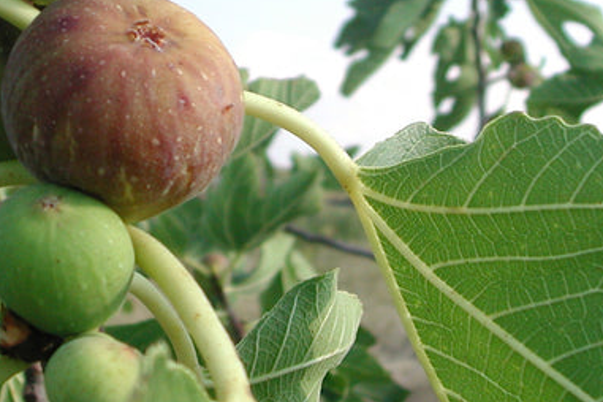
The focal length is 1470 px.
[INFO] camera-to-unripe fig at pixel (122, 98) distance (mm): 279
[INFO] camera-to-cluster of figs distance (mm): 280
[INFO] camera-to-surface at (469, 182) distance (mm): 316
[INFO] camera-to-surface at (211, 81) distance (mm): 289
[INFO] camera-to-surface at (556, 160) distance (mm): 308
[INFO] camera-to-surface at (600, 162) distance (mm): 305
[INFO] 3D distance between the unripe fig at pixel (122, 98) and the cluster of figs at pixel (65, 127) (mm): 12
